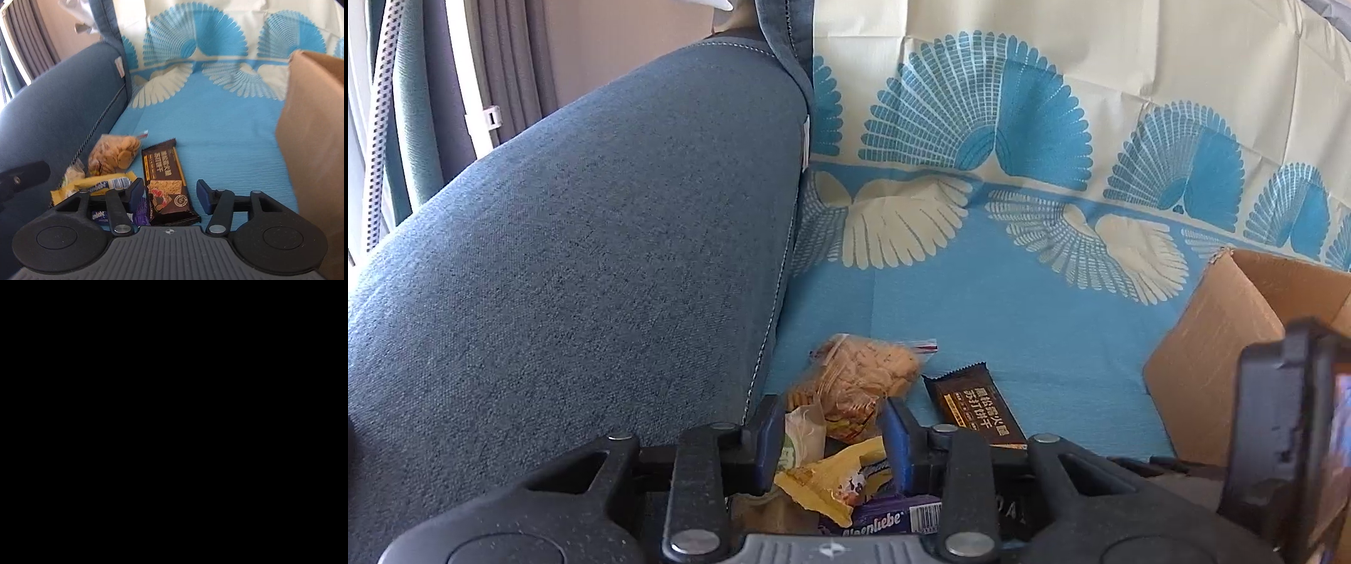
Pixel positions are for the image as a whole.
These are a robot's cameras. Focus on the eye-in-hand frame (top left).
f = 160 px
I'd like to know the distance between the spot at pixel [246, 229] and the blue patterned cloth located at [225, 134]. approximately 192 mm
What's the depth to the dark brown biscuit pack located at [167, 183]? approximately 179 mm
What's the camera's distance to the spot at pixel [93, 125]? approximately 275 mm
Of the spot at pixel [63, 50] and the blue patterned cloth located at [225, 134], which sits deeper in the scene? the spot at pixel [63, 50]
